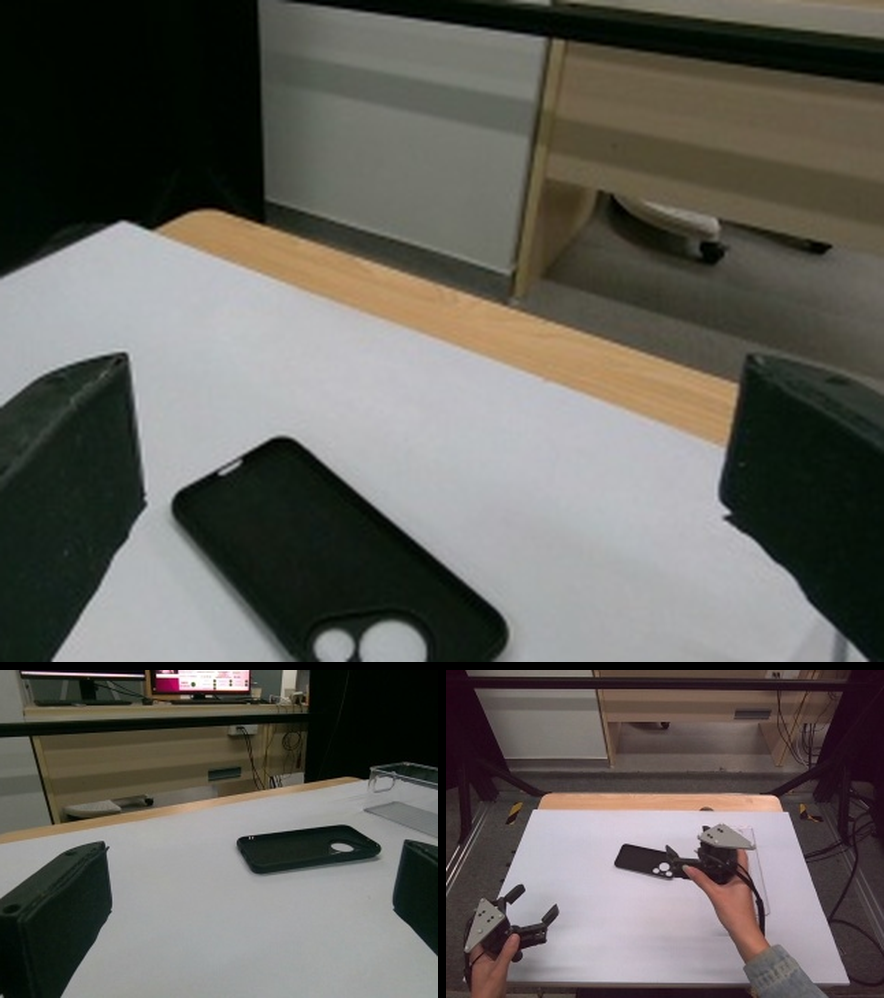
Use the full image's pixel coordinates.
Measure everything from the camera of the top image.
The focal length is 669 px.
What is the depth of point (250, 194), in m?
1.636
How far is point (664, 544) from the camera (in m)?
0.330
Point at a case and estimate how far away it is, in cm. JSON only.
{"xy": [335, 577], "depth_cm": 31.2}
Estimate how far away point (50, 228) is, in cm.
143.4
